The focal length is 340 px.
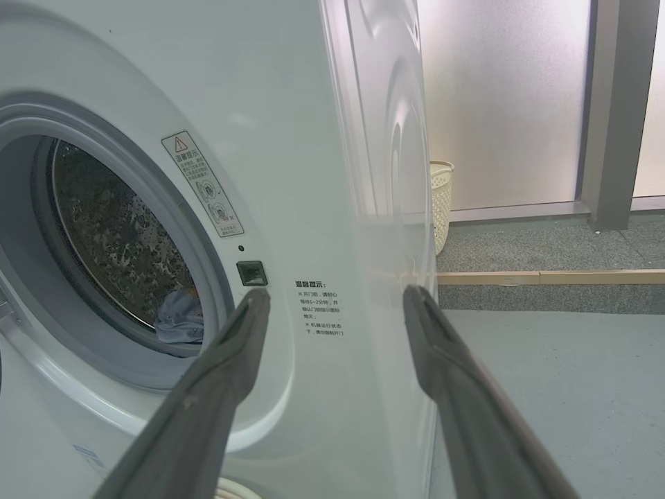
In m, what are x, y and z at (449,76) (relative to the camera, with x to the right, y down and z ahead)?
(0.352, -0.523, 1.021)

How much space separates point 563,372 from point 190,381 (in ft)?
2.832

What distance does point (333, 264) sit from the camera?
0.764 feet

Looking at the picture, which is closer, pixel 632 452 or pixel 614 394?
pixel 632 452

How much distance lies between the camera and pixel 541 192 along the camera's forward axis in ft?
3.615

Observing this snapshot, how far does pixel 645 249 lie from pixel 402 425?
91.2cm

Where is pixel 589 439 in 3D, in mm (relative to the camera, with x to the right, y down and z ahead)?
(452, 335, 581)

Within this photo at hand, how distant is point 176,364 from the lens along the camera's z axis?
0.451 metres

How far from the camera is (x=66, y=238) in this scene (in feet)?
1.544

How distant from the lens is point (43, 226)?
1.449 feet

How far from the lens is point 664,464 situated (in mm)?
515

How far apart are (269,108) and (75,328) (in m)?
0.434

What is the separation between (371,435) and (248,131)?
267 mm

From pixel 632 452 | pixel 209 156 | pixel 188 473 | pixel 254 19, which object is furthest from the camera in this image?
pixel 632 452

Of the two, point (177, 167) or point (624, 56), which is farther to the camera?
point (624, 56)

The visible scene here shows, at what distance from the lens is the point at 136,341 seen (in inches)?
19.34

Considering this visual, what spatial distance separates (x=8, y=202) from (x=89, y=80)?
0.251m

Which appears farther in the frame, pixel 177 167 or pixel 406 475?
pixel 406 475

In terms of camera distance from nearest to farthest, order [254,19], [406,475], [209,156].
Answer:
[254,19], [209,156], [406,475]

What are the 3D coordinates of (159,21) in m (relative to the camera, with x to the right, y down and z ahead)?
(-0.102, -0.134, 0.197)

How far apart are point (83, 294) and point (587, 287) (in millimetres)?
1049

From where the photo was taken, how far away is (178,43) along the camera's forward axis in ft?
0.653

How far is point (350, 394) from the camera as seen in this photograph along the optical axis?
0.924 ft
